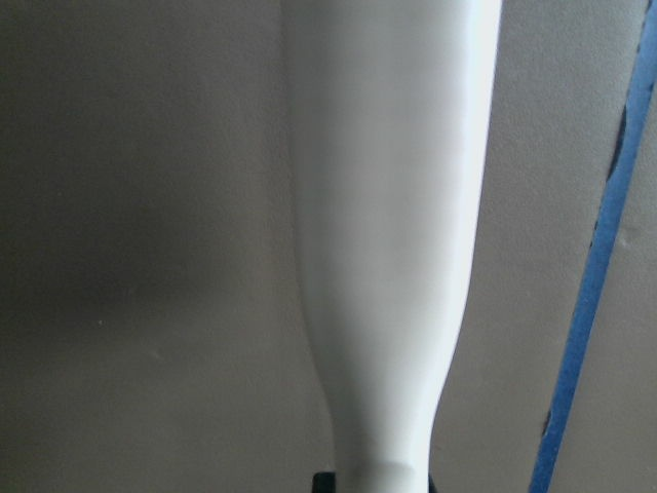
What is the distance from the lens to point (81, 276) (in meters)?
0.188

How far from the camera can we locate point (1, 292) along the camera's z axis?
0.615 ft

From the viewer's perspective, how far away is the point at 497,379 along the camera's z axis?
0.218 meters

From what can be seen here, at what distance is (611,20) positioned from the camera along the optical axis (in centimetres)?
17.7

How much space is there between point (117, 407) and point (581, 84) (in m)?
0.232

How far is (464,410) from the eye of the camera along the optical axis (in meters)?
0.222

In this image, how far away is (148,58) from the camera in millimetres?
167

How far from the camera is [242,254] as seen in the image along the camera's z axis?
19.1 centimetres

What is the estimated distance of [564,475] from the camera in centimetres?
23.7

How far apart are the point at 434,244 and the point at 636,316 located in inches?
6.47

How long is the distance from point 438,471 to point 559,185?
0.145 m

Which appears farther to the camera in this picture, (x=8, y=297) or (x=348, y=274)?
(x=8, y=297)

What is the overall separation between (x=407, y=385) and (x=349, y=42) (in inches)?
2.91

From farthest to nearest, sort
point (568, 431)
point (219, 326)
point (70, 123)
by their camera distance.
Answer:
point (568, 431) → point (219, 326) → point (70, 123)

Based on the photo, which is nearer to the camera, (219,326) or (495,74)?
(495,74)

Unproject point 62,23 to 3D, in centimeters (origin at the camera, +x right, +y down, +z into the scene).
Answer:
(-9.2, -7.6, 16.2)

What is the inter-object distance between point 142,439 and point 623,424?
0.229 meters

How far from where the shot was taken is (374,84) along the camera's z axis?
0.099m

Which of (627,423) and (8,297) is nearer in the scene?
(8,297)

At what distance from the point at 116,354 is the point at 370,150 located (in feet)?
0.505

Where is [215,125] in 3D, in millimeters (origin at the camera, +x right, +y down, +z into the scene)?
(-42, -44, 176)

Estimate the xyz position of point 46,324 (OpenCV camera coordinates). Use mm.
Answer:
(-115, 32, 193)

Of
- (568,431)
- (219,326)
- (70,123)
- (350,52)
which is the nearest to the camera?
(350,52)
